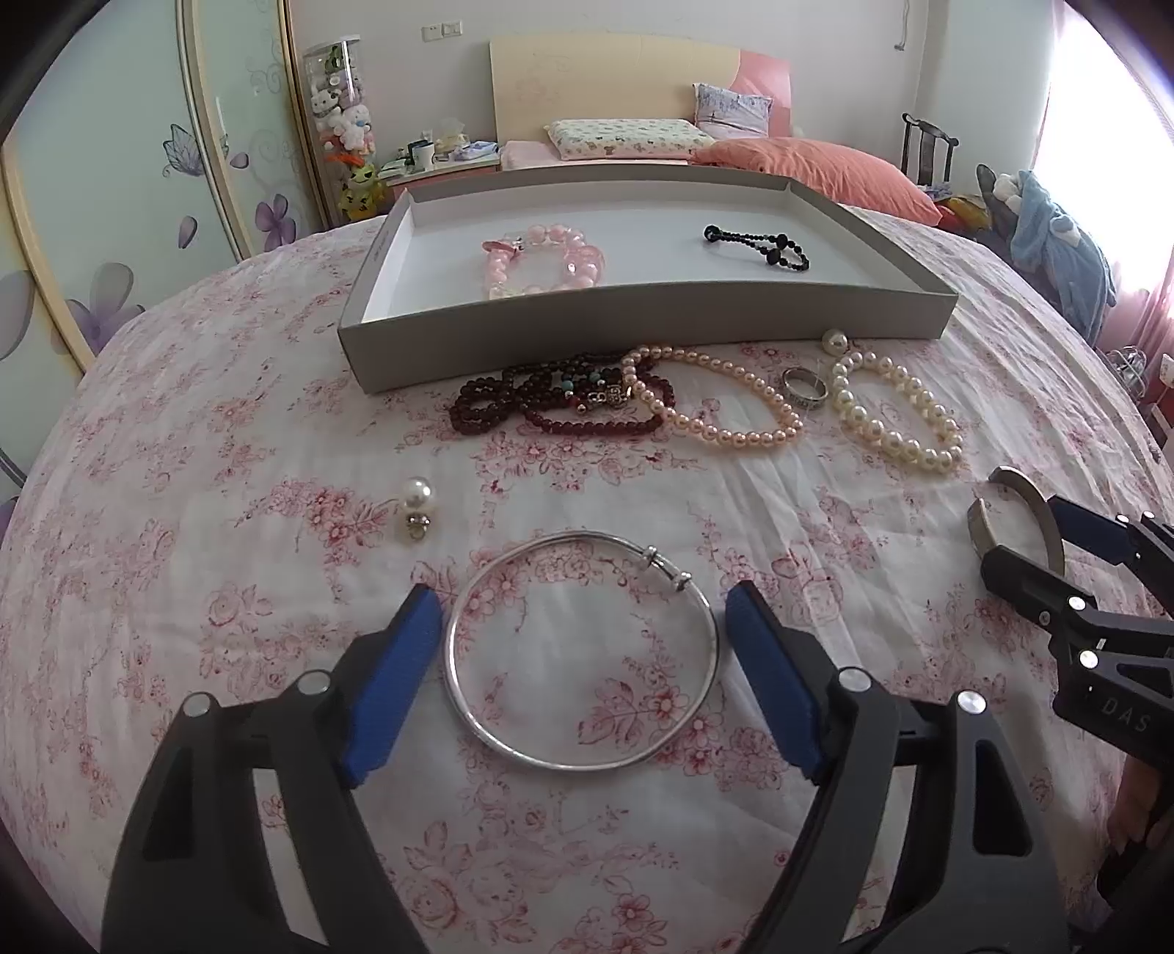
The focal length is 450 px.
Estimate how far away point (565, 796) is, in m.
0.090
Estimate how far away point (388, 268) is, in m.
0.220
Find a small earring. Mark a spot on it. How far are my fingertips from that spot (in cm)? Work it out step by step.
Where the fingertips would meet: at (584, 596), depth ≈ 13.1 cm
Small earring: at (417, 492), depth ≈ 13.5 cm
Forward = object depth − fingertip depth = 13.5 − 13.1 = 0.4 cm
Right of the fingertips ≈ -5.2 cm
Down from the fingertips ≈ -3.1 cm
Straight-line distance = √(forward² + right² + down²) = √(0.4² + (-5.2)² + (-3.1)²) = 6.1 cm
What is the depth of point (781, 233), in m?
0.257
